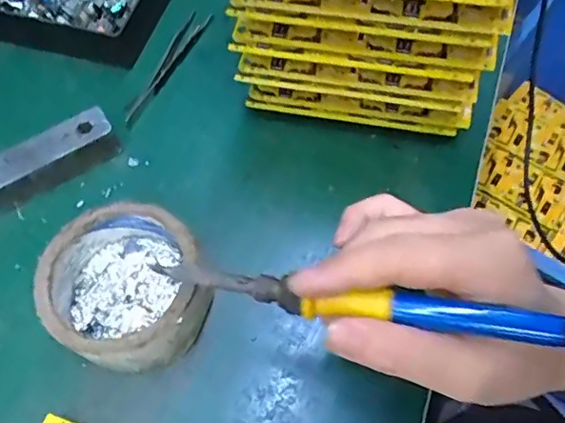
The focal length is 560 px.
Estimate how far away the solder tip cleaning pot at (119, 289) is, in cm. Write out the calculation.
Opposite edges: (33, 293), (214, 293)
True size ≈ 10.1 cm
Apparent size = 214 − 33 = 181 px
Distance = focal length × true size ÷ apparent size = 560 × 10.1 ÷ 181 = 31.2 cm
